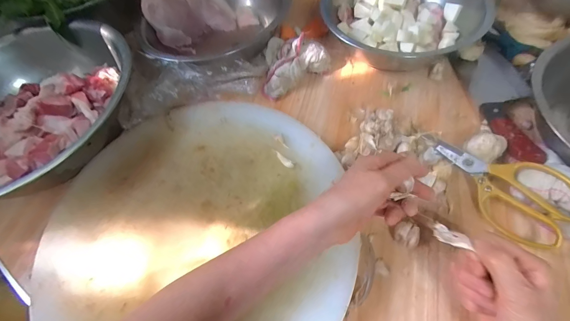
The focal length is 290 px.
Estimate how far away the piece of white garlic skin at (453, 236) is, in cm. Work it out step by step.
Endpoints: (431, 228), (474, 248)
True size ≈ 4.7 cm
Size in the image = √((474 − 431)² + (248 − 228)²) = 47 px
Depth = focal length × true size ÷ size in the image = 290 × 4.7 ÷ 47 = 29.0 cm
